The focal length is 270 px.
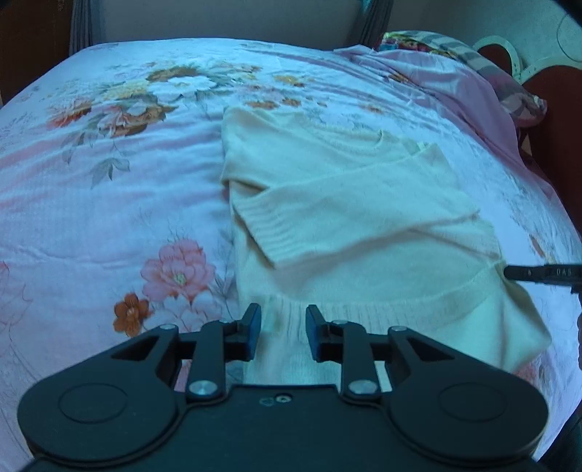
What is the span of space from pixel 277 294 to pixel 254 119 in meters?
0.258

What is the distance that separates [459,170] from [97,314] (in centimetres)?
60.0

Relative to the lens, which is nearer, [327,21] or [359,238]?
[359,238]

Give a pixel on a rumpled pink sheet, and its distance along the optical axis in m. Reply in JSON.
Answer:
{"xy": [454, 84], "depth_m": 0.640}

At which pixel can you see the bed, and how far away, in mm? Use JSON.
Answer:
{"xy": [108, 203], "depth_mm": 231}

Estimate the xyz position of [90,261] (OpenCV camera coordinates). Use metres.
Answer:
(-0.166, 0.013, 0.188)

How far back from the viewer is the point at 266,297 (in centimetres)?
19.2

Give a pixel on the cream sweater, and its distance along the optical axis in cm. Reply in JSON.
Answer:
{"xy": [363, 203], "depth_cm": 28.8}

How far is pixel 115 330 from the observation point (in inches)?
6.22

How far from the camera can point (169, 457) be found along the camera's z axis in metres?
0.037

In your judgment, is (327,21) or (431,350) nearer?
(431,350)

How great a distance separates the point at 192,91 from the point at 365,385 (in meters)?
0.513

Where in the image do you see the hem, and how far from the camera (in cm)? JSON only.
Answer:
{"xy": [418, 301], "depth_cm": 21.7}

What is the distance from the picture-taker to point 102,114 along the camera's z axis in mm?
332

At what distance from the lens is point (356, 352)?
7.9 centimetres

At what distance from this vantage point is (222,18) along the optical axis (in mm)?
1234

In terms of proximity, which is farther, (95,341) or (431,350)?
(95,341)

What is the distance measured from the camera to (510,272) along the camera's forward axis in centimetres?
23.6

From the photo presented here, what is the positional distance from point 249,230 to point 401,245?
159 mm

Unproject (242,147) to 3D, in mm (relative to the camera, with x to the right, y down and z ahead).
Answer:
(-48, -113, 296)

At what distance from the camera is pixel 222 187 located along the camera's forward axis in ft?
0.890
